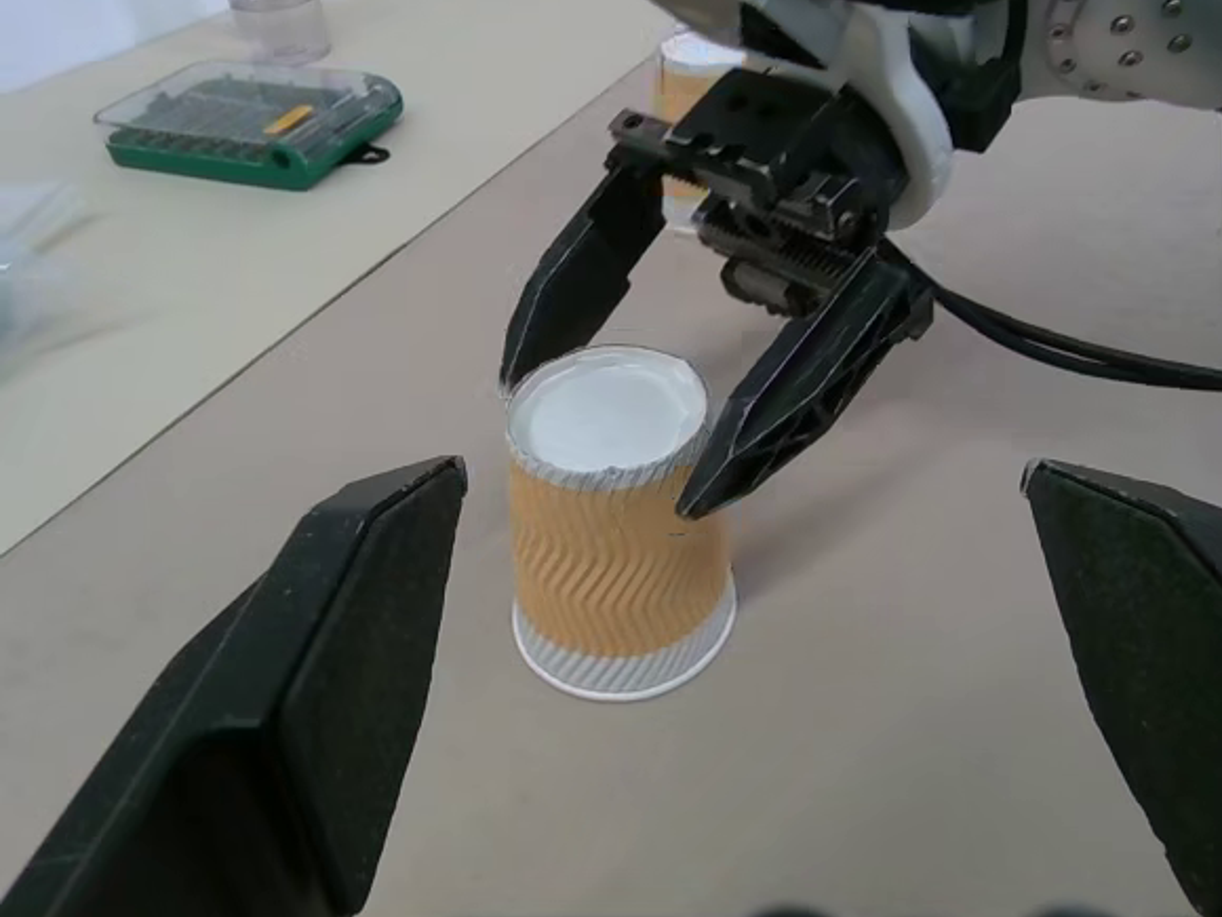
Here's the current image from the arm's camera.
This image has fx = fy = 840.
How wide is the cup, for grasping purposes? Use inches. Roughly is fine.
2in

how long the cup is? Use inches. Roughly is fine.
4in

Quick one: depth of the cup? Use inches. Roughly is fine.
8in

